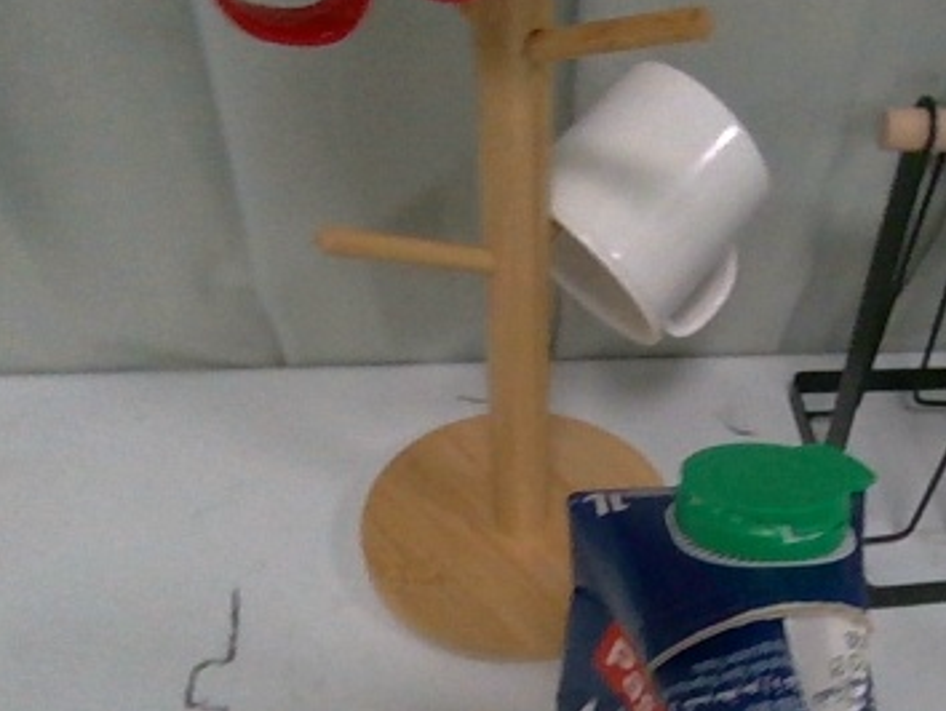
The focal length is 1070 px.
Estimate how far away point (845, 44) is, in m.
0.377
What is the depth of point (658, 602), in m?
0.173
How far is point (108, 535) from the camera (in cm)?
42.2
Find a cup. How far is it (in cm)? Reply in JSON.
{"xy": [658, 167], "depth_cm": 33.4}
